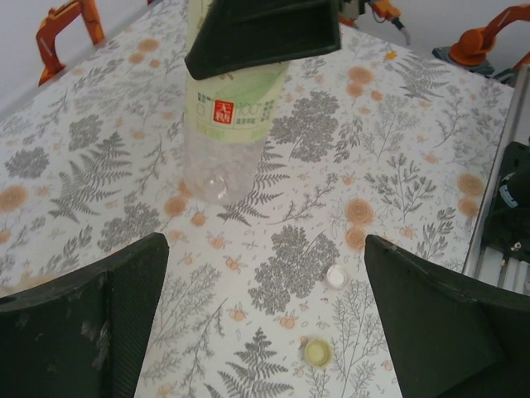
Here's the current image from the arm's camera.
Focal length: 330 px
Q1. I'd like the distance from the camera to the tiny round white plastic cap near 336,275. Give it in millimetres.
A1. 405 mm

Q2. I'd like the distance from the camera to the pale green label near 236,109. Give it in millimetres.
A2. 204 mm

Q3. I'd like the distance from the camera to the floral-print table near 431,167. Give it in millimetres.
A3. 492 mm

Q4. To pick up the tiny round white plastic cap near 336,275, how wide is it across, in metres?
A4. 0.027 m

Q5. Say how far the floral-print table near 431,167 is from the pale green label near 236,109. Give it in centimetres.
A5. 39.8 cm

